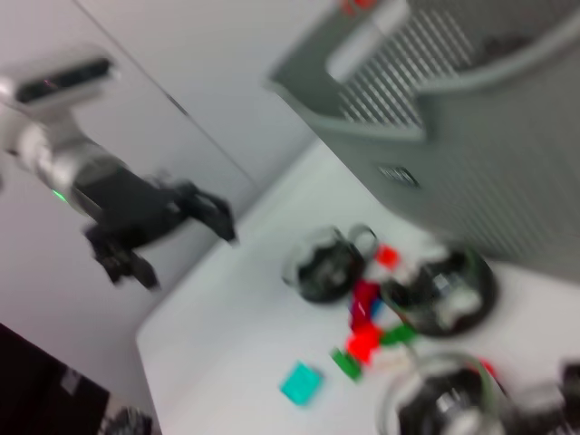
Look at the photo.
Depth comparison between pixel (205, 241) and pixel (335, 171): which is farther? Tell me briefly.
That would be pixel (205, 241).
what is distance between pixel (297, 14) and pixel (516, 145)
Tell me briefly.
Just about 62.5 centimeters.
which is deeper pixel (304, 332) or pixel (565, 62)
Tell me briefly.
Pixel (304, 332) is further away.
Is pixel (516, 145) less than 60 centimeters away from where the picture was taken?
Yes
Depth reading at pixel (297, 14)? Tell me briefly.
Somewhere near 85.0 centimeters.
I need to know if pixel (319, 35) is closer than 100 centimeters to the camera.
Yes
